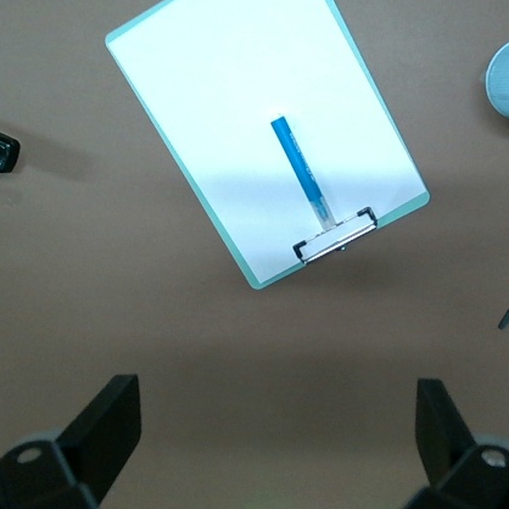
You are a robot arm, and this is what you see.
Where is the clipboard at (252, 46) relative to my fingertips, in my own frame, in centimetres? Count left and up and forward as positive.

(4.7, 19.6, 33.5)

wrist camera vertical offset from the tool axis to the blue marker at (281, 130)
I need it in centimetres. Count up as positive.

11.2

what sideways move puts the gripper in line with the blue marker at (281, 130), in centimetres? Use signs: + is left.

1.8

